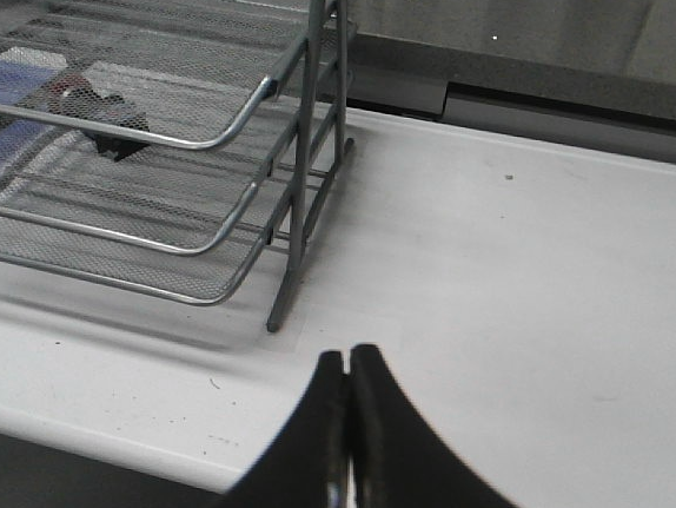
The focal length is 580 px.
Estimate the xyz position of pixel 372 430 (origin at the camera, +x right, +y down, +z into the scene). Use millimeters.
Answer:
(5, 25, 83)

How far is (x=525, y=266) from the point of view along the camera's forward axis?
51.4cm

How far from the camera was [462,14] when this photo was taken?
2.292 feet

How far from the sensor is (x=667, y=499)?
0.365 metres

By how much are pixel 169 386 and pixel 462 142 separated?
16.86 inches

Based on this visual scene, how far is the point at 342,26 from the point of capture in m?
0.454

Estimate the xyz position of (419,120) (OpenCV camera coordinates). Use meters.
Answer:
(0.098, -0.160, 0.691)

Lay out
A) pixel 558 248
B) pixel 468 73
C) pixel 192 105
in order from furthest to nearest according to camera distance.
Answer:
1. pixel 468 73
2. pixel 558 248
3. pixel 192 105

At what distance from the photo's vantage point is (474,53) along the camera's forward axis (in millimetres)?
622

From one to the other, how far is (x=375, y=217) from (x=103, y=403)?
0.284 m

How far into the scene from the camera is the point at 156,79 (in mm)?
389

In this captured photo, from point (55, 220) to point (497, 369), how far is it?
32.0 centimetres

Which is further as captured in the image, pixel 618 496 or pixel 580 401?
pixel 580 401

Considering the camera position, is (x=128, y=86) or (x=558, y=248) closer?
(x=128, y=86)

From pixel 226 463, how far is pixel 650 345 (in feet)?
1.081

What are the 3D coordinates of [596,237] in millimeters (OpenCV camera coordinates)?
(245, -16, 551)

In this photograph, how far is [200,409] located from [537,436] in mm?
224

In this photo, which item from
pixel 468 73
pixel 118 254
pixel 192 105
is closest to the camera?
pixel 192 105

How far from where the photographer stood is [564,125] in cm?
65.8

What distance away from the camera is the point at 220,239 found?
1.145 feet

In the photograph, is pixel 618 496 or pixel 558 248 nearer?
pixel 618 496

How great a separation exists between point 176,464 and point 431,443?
323 mm

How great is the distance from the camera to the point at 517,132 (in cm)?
67.9
